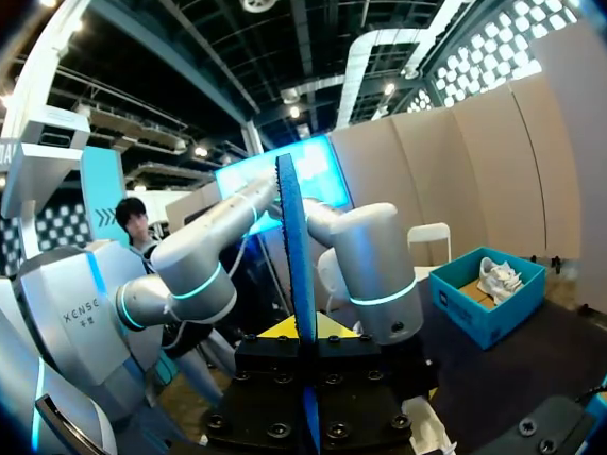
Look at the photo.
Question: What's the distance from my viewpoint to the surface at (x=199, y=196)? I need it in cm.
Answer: 249 cm

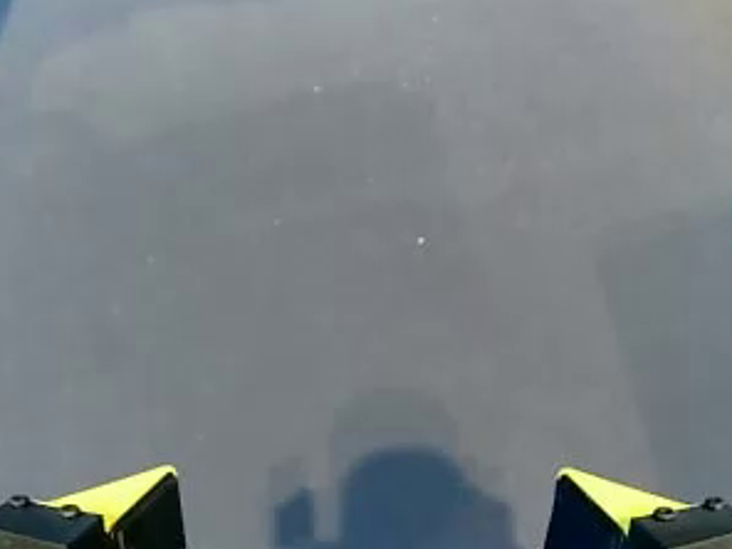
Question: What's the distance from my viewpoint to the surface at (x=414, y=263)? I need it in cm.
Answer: 30 cm

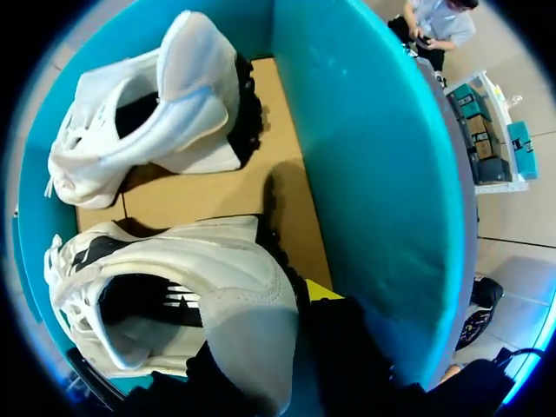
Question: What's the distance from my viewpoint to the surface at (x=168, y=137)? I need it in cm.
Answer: 8 cm

